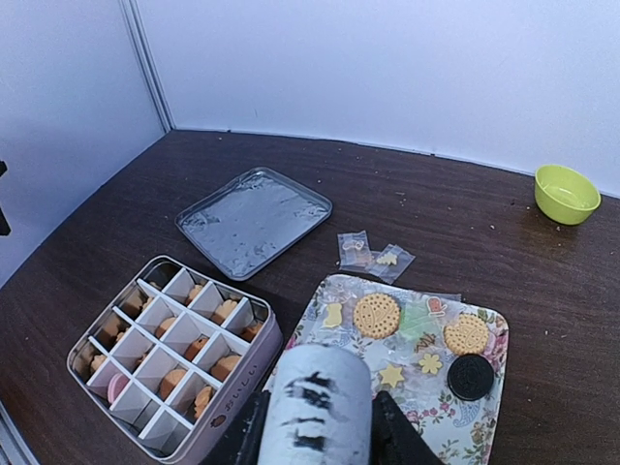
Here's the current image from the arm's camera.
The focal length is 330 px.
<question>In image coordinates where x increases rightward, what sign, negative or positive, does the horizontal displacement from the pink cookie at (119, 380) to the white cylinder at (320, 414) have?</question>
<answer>positive</answer>
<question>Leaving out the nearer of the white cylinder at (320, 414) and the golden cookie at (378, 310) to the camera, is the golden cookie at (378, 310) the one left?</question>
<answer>yes</answer>
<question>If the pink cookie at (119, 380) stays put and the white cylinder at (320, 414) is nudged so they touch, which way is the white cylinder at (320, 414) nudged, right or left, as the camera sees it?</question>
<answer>left</answer>
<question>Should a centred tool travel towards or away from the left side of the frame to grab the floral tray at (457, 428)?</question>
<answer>away from</answer>
